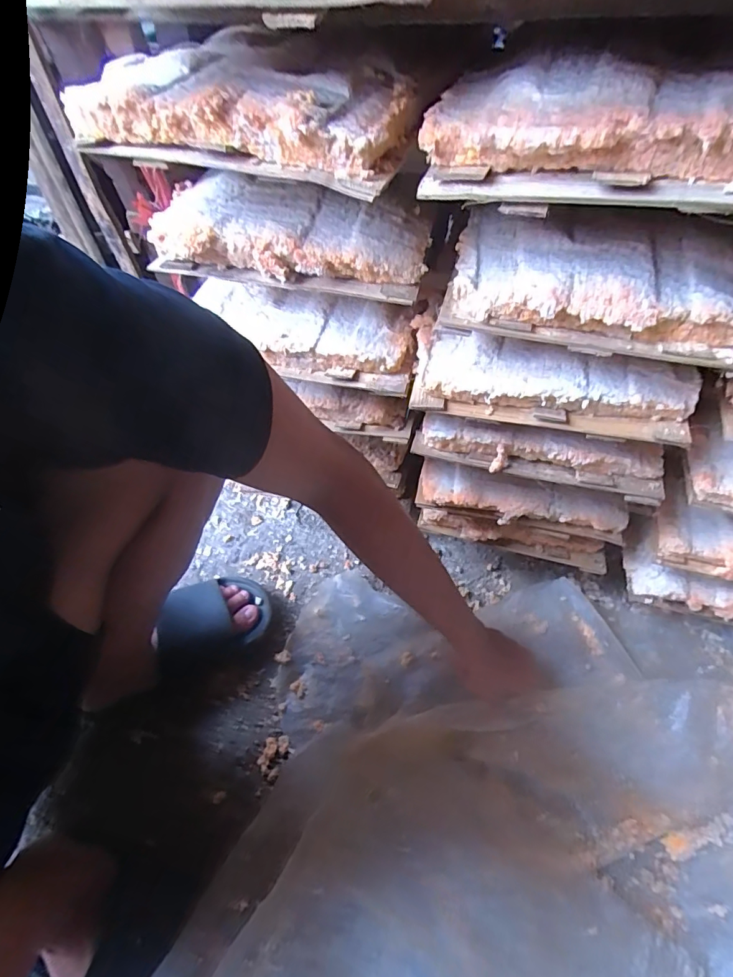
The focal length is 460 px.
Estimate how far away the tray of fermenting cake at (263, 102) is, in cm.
30.0
